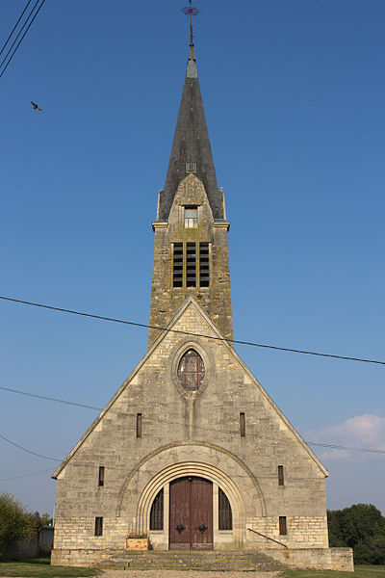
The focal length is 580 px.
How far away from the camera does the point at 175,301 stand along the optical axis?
27.6m

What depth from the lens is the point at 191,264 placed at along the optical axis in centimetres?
2841

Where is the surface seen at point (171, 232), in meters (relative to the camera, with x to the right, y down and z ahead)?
(-1.04, -2.82, 29.09)

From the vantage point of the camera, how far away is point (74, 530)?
18.9 metres

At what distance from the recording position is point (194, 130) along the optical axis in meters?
33.0

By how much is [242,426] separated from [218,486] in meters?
2.18

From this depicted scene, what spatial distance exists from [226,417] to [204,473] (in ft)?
6.66

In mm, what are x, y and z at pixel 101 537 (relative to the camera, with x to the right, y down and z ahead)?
(-2957, 8057, 18891)

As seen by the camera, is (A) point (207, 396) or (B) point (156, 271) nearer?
(A) point (207, 396)

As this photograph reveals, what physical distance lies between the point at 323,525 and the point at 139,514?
6082 millimetres

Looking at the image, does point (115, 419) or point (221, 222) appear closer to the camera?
point (115, 419)

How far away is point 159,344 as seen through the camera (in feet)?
71.2

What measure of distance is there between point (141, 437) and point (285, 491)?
5.17 m

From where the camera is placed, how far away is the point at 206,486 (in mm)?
19984

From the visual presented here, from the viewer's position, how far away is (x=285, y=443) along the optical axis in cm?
1989

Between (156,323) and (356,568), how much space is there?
13153 millimetres

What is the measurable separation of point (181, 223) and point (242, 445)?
42.5 ft

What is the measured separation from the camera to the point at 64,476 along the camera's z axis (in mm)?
19500

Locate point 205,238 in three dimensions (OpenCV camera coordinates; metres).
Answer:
(0.65, -2.52, 28.94)

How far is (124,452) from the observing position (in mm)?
19922

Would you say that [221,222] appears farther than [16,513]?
Yes
